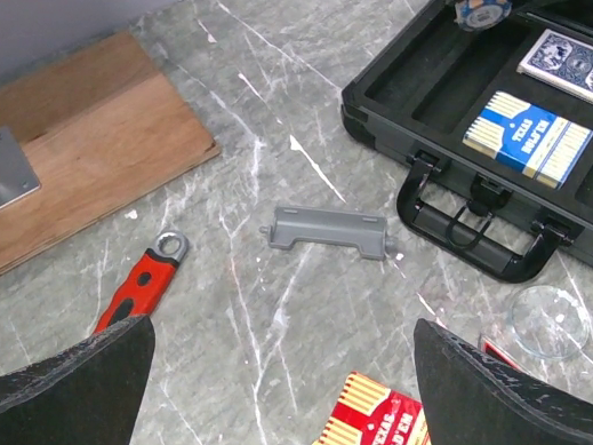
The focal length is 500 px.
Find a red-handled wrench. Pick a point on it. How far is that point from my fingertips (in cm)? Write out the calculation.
Where the fingertips would meet: pixel (281, 329), depth: about 14.9 cm
Red-handled wrench: pixel (139, 293), depth: about 42.5 cm
Ahead = object depth - fingertip depth = 42.5 - 14.9 = 27.6 cm
Right of the fingertips: about -13.3 cm
Down from the fingertips: about 0.2 cm
Distance = sqrt(ahead^2 + right^2 + down^2) = sqrt(27.6^2 + (-13.3)^2 + 0.2^2) = 30.6 cm
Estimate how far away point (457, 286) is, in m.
0.43
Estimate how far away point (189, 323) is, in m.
0.43
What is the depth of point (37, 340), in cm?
42.7
